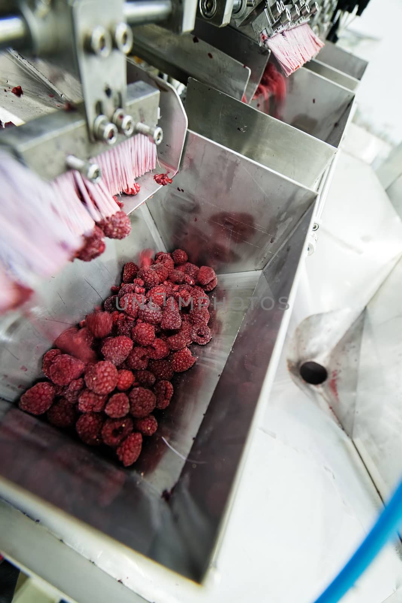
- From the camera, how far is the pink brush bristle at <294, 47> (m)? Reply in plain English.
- 0.460 m.
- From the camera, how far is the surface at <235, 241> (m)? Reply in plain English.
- 0.426 m.
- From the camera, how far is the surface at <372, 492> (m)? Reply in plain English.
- 0.440 m.
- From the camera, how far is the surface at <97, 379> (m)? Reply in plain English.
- 0.327 m.
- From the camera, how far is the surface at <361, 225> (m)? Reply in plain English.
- 0.600 m.
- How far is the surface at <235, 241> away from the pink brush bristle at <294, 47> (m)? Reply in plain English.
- About 0.268 m apart.
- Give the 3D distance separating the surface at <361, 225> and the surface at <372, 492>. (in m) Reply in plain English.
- About 0.398 m, straight-line.
